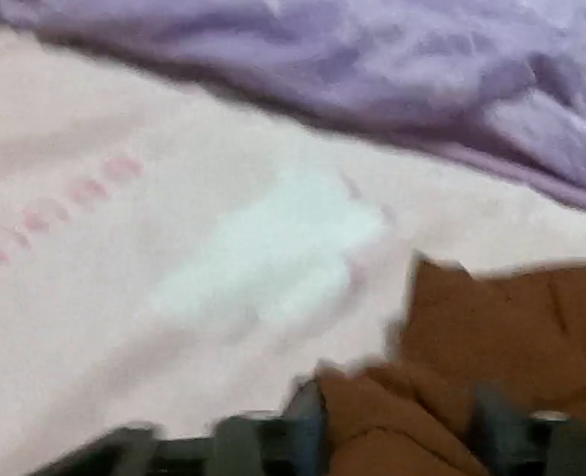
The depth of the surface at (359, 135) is 39 centimetres.
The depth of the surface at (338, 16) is 39 centimetres.
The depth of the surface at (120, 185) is 31 centimetres.
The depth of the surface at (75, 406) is 21 centimetres.
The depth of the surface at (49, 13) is 40 centimetres.
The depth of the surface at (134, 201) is 30 centimetres.
